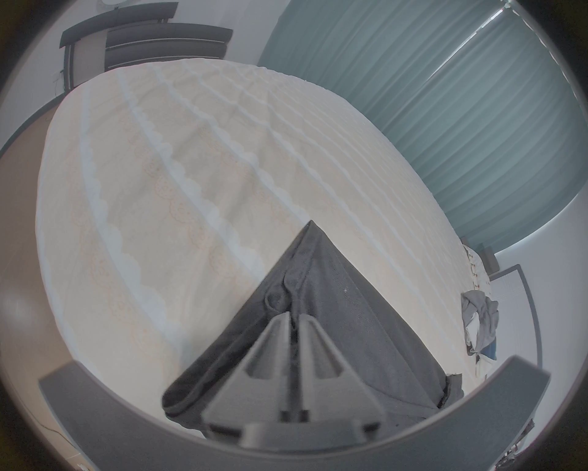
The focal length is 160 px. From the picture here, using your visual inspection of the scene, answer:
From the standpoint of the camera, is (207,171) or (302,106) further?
(302,106)

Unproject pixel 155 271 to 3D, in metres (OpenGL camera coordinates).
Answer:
(-0.092, -0.024, -0.085)

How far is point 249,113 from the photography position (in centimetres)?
21.5

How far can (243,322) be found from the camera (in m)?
0.10

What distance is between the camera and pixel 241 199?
0.471 ft

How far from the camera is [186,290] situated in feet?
0.30

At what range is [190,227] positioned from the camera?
110 millimetres

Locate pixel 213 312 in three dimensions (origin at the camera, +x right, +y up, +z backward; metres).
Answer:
(-0.053, -0.052, -0.094)

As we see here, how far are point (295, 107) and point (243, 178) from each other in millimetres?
302

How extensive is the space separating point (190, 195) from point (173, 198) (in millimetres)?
15

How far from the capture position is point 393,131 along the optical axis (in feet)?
3.53

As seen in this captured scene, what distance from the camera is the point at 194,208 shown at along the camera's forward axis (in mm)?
117

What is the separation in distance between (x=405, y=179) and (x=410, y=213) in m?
0.27

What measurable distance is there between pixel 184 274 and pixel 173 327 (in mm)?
36

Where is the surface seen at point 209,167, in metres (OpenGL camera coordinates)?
(-0.082, 0.066, -0.138)

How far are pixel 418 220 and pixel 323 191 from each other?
359 millimetres

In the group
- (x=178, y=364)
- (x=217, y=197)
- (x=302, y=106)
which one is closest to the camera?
(x=178, y=364)

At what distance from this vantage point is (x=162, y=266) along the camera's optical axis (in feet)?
0.29

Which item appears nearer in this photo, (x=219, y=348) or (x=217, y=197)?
(x=219, y=348)

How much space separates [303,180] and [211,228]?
0.427 ft

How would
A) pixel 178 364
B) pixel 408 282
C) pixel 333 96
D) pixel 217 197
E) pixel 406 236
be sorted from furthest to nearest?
pixel 333 96 → pixel 406 236 → pixel 408 282 → pixel 217 197 → pixel 178 364

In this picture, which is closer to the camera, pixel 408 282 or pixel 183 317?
pixel 183 317

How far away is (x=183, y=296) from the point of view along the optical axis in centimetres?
8.8
